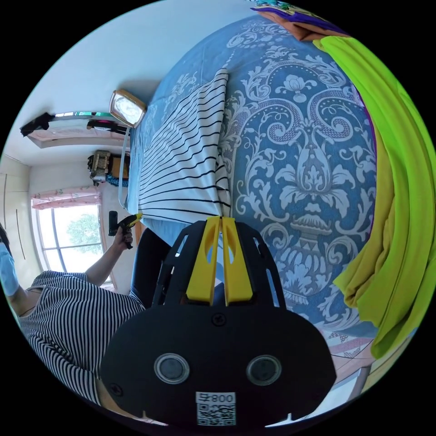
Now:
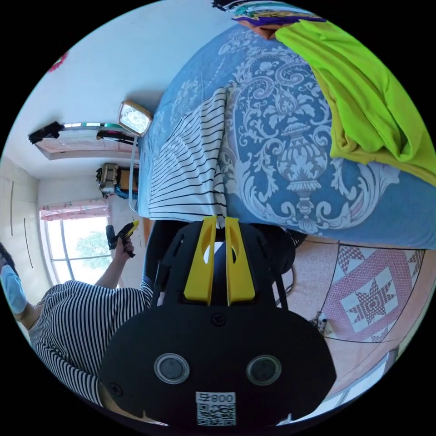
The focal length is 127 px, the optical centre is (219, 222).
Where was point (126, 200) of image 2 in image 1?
[117, 189]
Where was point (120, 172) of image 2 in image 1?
[112, 160]
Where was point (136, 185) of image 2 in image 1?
[127, 176]
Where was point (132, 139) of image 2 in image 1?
[124, 129]
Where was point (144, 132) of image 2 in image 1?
[136, 123]
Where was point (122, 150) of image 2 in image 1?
[115, 137]
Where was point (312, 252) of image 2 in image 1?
hidden
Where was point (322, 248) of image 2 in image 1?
hidden
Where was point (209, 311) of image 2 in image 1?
on the gripper
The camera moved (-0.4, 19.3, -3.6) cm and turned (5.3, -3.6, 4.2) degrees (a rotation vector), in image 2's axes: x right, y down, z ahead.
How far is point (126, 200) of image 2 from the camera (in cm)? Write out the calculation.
In image 1: (117, 189)
Lens distortion: too large to triangulate
Depth by eye ≈ 371.2 cm
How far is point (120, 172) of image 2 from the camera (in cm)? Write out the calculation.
In image 1: (112, 160)
Lens distortion: too large to triangulate
Depth by eye ≈ 279.7 cm
